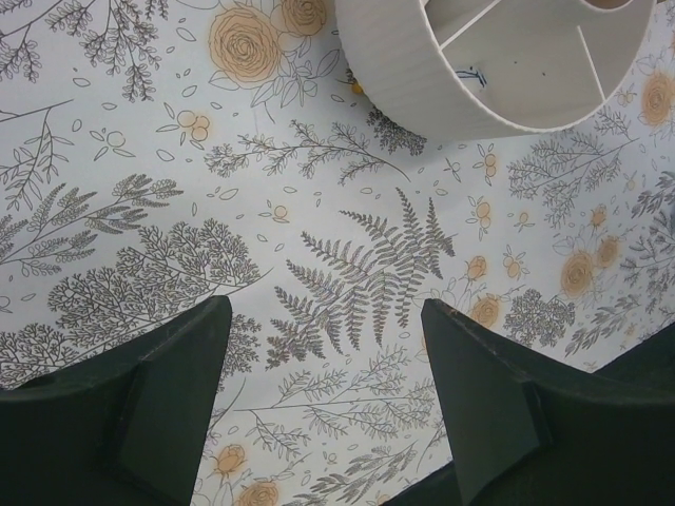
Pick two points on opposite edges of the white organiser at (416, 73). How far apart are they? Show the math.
True size: about 13.9 cm
Edges: (352, 70), (628, 70)
Apparent size = 628 - 352 = 276 px
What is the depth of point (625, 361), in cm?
41.6
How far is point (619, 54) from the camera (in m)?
0.208
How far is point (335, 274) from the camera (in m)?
0.270
